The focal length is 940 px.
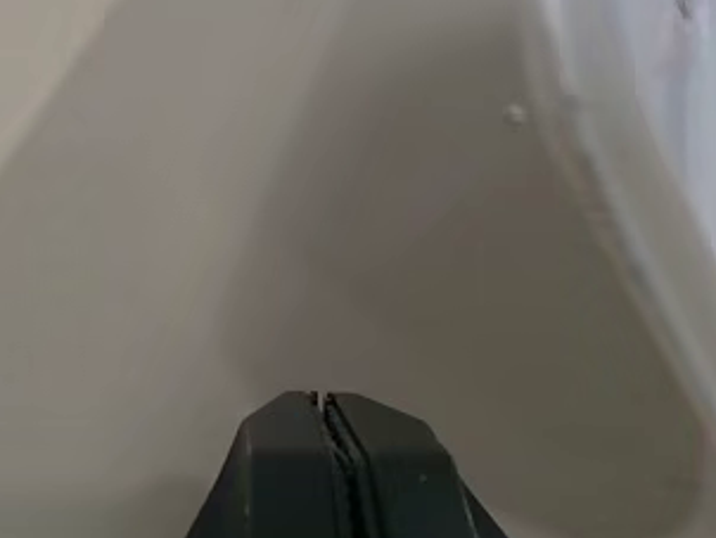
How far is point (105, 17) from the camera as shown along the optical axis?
0.844 feet

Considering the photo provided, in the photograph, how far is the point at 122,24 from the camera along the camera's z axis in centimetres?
25.4

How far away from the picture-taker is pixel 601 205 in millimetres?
99

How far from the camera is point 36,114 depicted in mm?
229

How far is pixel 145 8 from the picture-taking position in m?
0.259

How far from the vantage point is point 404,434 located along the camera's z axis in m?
0.079

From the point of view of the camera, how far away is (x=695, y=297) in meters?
0.105

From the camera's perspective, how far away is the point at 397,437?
78mm
